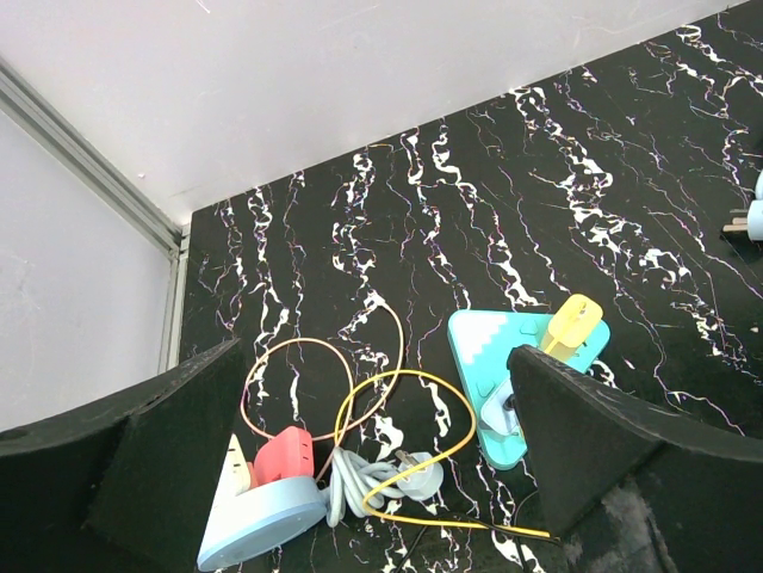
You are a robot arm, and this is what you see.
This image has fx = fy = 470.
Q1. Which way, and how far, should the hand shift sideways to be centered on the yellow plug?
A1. Around 5.8 inches right.

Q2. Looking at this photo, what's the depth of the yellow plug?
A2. Estimated at 13.7 inches.

